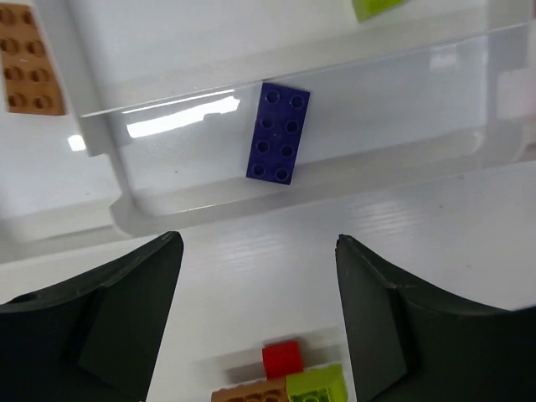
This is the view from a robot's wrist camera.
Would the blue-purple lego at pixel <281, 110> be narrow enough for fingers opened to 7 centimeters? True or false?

True

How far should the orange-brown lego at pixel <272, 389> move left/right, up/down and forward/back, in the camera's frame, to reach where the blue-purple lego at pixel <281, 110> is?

1 centimeter to the right, 21 centimeters up and 5 centimeters back

